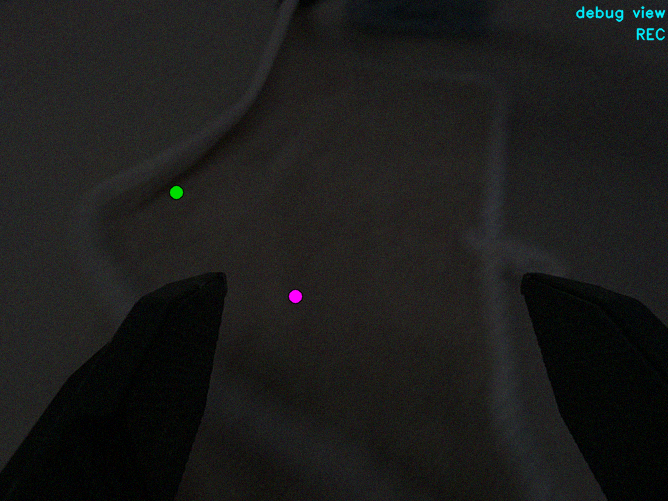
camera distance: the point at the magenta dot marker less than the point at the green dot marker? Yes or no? yes
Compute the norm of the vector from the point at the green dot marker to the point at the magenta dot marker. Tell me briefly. It comes to 94 millimeters.
